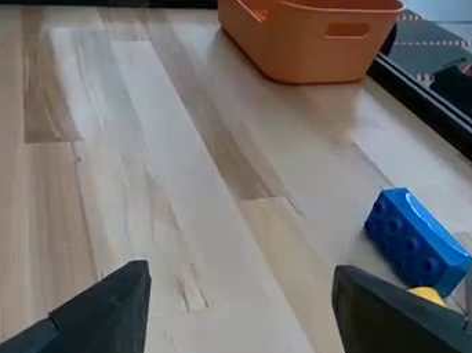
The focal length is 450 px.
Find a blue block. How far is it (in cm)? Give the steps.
Position in the image: (418, 246)
Edge pixels: (375, 203), (454, 286)
Size in the image = √((454 − 375)² + (286 − 203)²) = 115 px
Actual size ≈ 6.5 cm
Depth = focal length × actual size ÷ size in the image = 450 × 6.5 ÷ 115 = 25.4 cm
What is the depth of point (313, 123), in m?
0.397
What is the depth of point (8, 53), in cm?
42.5
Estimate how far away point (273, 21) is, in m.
0.408
